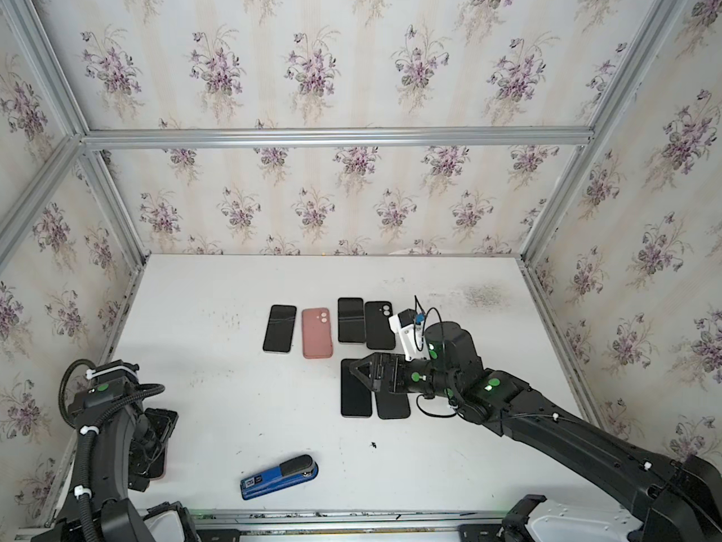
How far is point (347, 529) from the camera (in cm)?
77.5
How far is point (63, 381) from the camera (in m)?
0.714
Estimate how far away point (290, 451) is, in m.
0.863
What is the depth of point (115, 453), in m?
0.483
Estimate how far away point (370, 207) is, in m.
1.184
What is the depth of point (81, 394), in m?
0.575
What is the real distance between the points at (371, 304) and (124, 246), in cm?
72.9
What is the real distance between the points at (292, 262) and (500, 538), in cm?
85.6
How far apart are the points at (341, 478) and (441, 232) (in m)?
0.765
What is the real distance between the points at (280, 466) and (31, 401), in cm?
51.1
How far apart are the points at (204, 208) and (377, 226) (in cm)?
50.6
